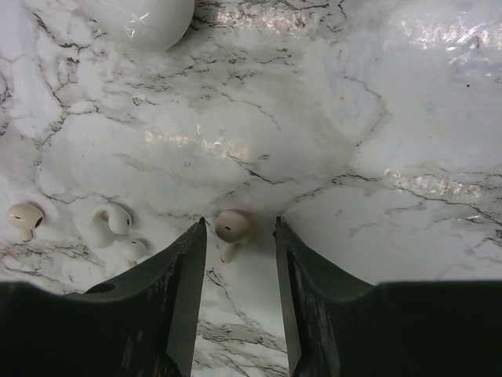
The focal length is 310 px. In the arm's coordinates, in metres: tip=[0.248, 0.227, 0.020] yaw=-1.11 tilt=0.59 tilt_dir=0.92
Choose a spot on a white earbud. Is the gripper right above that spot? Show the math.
White earbud: pixel (25, 216)
Where the gripper would land: (240, 230)
Error right in the image ≈ -0.135 m
Error up in the image ≈ -0.008 m (measured in the arm's xy plane; from this camera angle, the point appears above the landing spot)
Image right, in the arm's axes = (cos(yaw), sin(yaw)) = (cos(-1.11), sin(-1.11)) = (0.445, -0.896)
Image up, in the arm's axes = (-sin(yaw), cos(yaw)) = (0.896, 0.445)
Move = error right * image right + error up * image up = -0.135 * (0.445, -0.896) + (-0.008) * (0.896, 0.445) = (-0.067, 0.117) m
Goal = tip + move = (0.248, 0.227) + (-0.067, 0.117) = (0.181, 0.344) m
Distance to move = sqrt((-0.067)^2 + 0.117^2) = 0.135 m
Lined up (within 0.02 m)? 0.135 >= 0.02, so no
